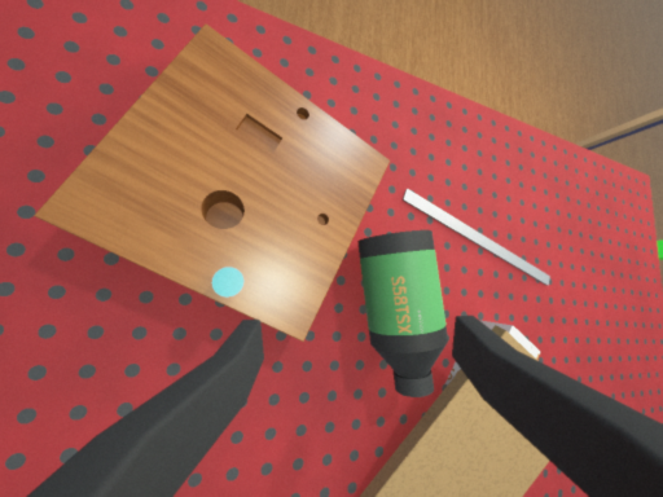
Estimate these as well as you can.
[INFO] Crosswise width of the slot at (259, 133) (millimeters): 15
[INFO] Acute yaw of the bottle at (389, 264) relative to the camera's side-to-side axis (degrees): 83
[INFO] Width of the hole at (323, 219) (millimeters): 9
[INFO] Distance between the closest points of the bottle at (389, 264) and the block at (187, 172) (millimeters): 8
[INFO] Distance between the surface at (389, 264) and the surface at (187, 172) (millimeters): 148
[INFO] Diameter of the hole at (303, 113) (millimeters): 10
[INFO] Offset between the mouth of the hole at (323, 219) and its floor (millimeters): 10
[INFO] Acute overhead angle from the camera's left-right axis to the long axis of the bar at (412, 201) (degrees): 23
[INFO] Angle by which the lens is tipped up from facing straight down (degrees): 21
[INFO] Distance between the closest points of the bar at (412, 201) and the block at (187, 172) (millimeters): 40
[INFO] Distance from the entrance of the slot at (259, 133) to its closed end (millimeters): 5
